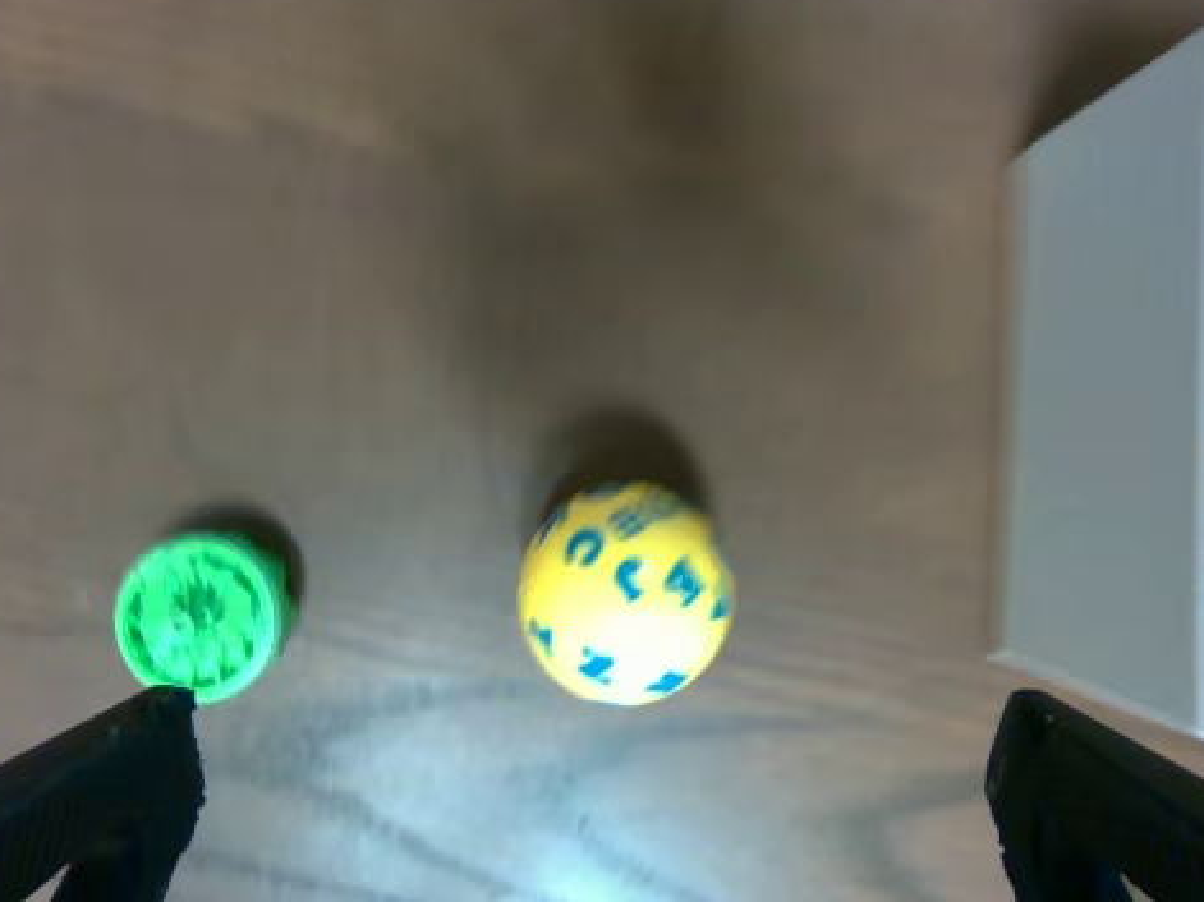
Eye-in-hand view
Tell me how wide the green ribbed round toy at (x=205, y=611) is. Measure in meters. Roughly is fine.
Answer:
0.05 m
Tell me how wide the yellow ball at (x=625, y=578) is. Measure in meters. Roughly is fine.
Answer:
0.06 m
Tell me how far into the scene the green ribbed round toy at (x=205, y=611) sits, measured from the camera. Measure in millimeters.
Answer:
260 mm
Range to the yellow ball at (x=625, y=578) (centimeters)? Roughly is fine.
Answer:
23 cm
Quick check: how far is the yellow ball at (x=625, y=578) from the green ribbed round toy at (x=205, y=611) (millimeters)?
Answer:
134 mm
